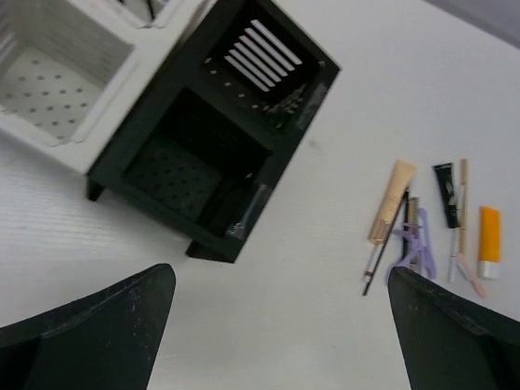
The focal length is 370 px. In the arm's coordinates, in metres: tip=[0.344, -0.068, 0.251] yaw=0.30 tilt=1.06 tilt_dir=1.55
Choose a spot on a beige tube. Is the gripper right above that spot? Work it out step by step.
Beige tube: pixel (403, 172)
Where the gripper would land: (168, 266)
Error right in the image ≈ 0.299 m
Error up in the image ≈ 0.127 m
Image right, in the arm's axes = (cos(yaw), sin(yaw)) = (cos(0.30), sin(0.30)) = (0.955, 0.296)
Image up, in the arm's axes = (-sin(yaw), cos(yaw)) = (-0.296, 0.955)
Move = error right × image right + error up × image up = 0.299 × (0.955, 0.296) + 0.127 × (-0.296, 0.955) = (0.248, 0.210) m
New position = tip + move = (0.344, -0.068) + (0.248, 0.210) = (0.592, 0.142) m
Distance to move = √(0.248² + 0.210²) = 0.325 m
Lined up (within 0.02 m)? 0.325 ≥ 0.02, so no
